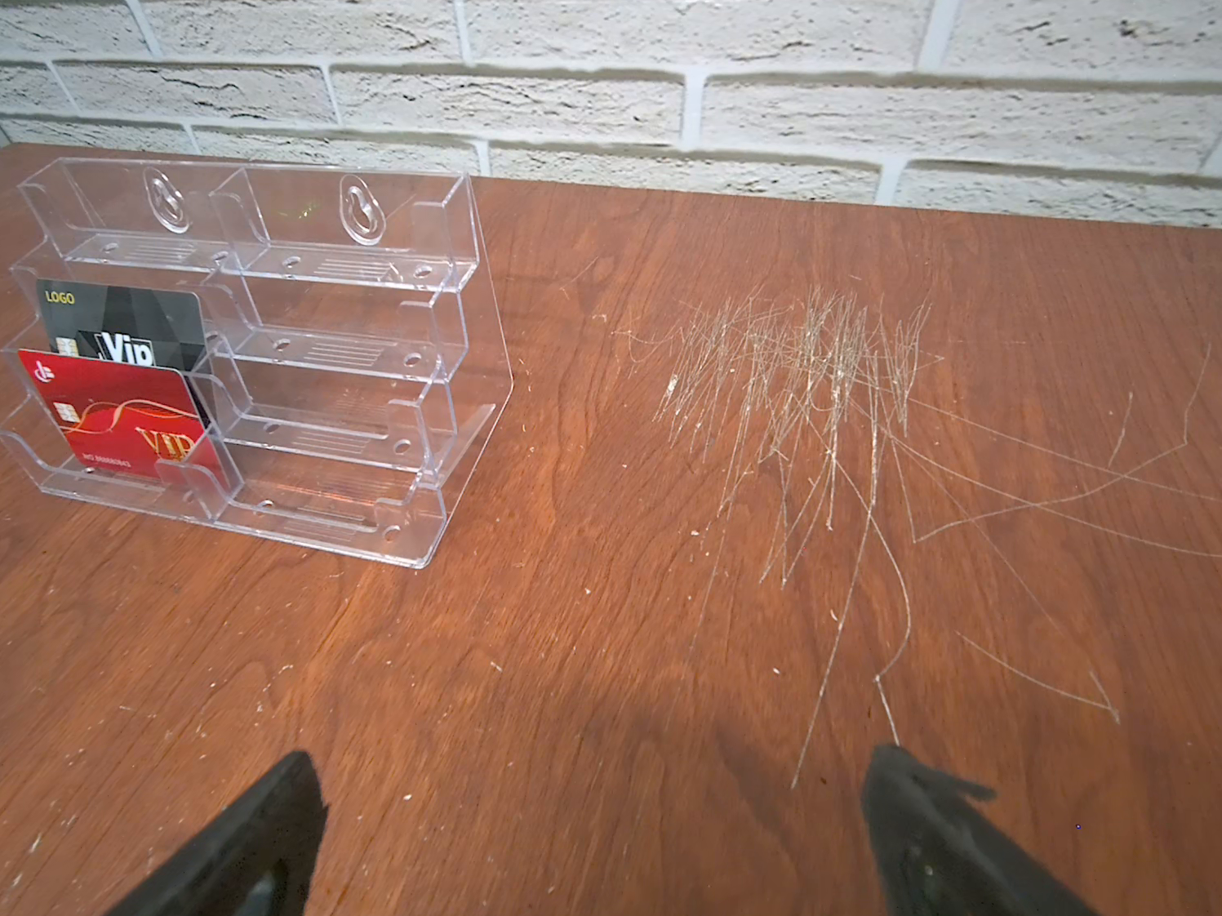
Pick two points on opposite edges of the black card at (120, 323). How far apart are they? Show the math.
Actual size ≈ 3.0 cm
Edge pixels: (116, 362), (124, 286)
Size in the image = √((124 − 116)² + (362 − 286)²) = 76 px
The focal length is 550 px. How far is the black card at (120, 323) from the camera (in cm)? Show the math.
Depth = focal length × actual size / size in the image = 550 × 3.0 / 76 = 21.7 cm
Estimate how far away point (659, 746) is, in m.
0.17
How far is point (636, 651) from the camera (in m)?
0.18
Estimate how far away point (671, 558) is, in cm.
20.5
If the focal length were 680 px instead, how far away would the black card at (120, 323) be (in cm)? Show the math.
Depth = focal length × actual size / size in the image = 680 × 3.0 / 76 = 26.8 cm
